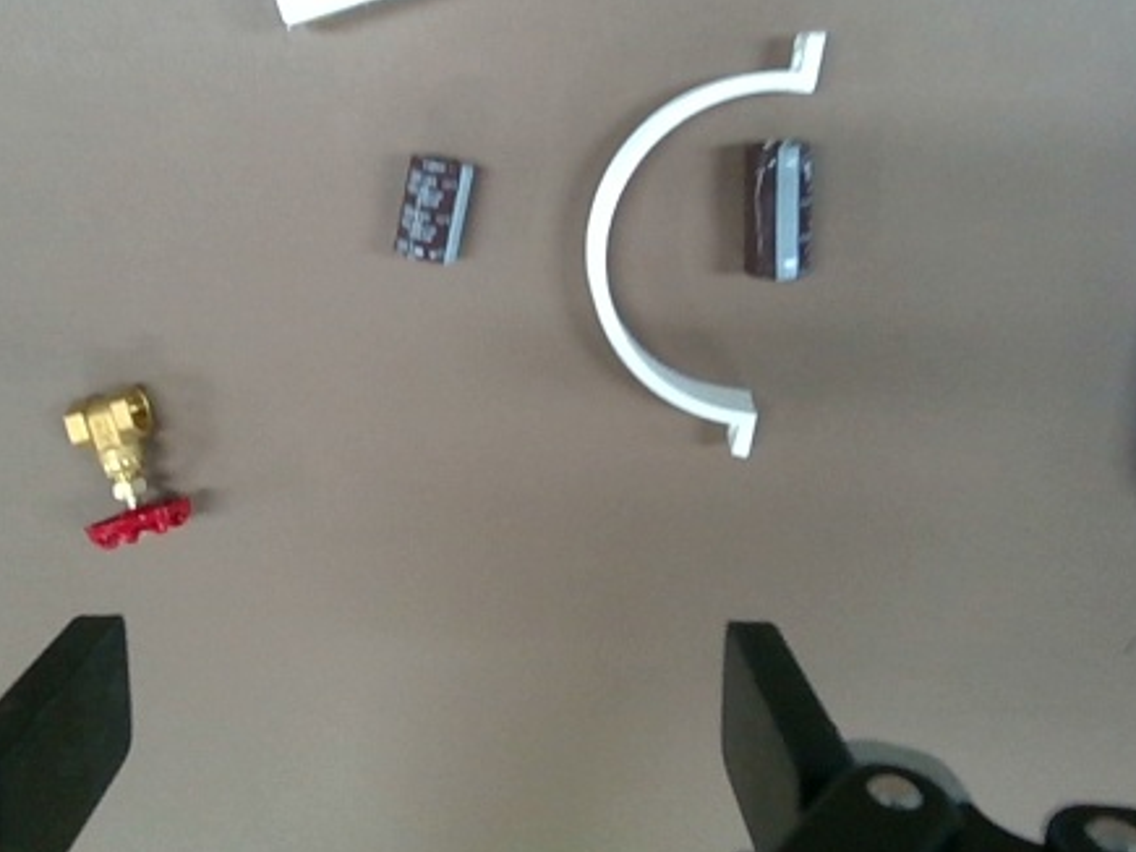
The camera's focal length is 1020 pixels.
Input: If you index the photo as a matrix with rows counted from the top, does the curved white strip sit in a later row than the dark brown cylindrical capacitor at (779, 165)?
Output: yes
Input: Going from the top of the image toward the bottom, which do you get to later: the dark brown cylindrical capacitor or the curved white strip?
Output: the curved white strip
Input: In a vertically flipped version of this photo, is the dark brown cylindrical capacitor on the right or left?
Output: right
